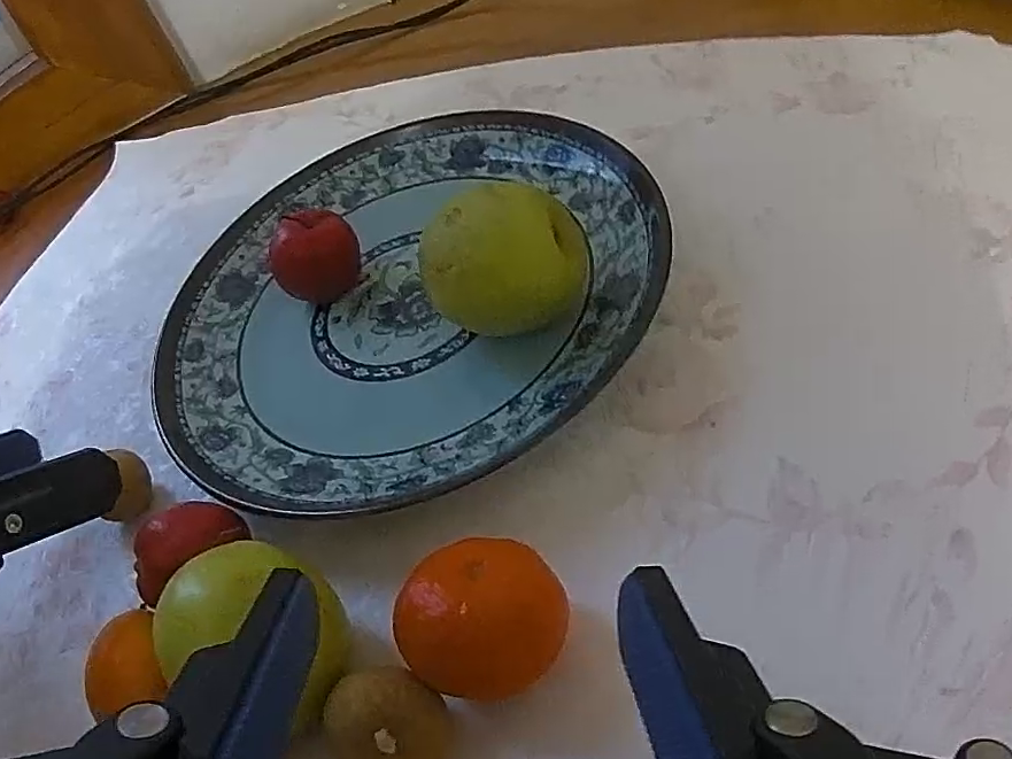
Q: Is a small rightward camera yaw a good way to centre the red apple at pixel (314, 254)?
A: No
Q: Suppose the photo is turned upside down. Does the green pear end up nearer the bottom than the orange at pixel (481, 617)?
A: Yes
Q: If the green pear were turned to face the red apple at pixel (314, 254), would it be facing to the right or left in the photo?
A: Left
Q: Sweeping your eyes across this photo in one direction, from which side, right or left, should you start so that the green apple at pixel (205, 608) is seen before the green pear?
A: Left
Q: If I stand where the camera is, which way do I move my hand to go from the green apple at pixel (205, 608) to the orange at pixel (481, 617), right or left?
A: Right
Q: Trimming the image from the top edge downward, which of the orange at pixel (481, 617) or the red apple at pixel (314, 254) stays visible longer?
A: The orange
